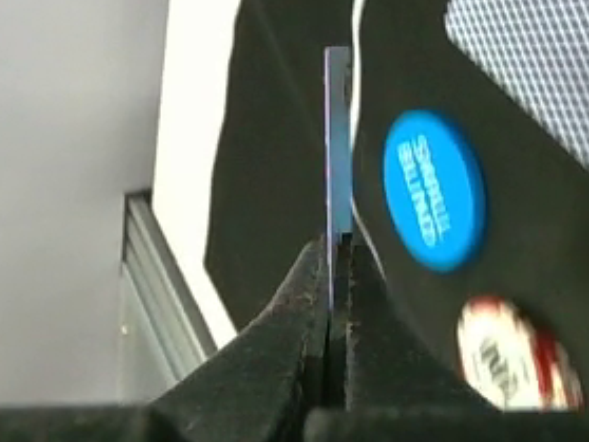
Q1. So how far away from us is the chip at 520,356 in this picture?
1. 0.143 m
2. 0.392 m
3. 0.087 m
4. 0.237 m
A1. 4. 0.237 m

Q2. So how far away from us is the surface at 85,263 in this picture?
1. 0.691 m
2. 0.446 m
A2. 1. 0.691 m

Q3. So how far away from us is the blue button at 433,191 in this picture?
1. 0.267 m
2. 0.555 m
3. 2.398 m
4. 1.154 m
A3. 1. 0.267 m

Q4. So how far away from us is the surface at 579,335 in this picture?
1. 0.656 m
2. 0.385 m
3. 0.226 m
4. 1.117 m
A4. 3. 0.226 m

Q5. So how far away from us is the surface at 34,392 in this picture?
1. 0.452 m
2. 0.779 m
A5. 2. 0.779 m

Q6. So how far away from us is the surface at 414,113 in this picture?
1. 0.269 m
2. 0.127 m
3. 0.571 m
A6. 1. 0.269 m

